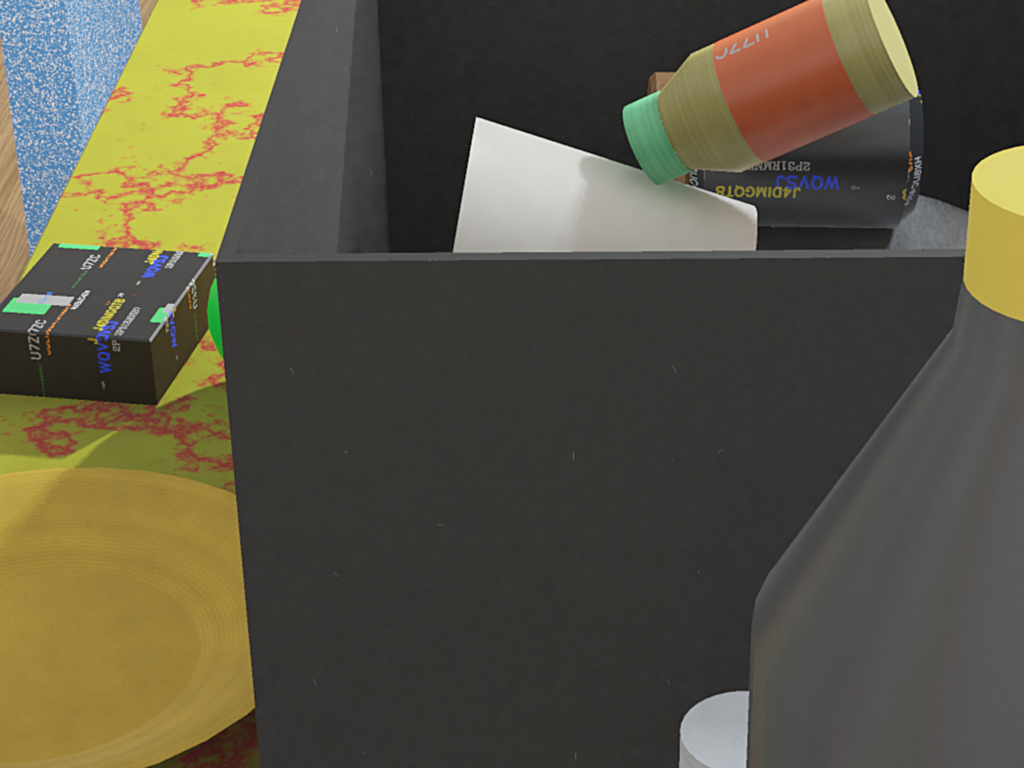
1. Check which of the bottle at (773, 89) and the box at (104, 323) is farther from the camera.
The box.
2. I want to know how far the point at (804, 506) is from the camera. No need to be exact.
~543 millimetres.
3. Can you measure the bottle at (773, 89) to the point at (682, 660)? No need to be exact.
~247 millimetres.
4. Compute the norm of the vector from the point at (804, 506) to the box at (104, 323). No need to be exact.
~443 millimetres.
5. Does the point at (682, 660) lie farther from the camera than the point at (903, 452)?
Yes.
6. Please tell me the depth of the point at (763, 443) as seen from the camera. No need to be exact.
~534 millimetres.
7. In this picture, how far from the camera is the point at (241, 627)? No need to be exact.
~753 millimetres.
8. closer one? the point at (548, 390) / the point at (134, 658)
The point at (548, 390).
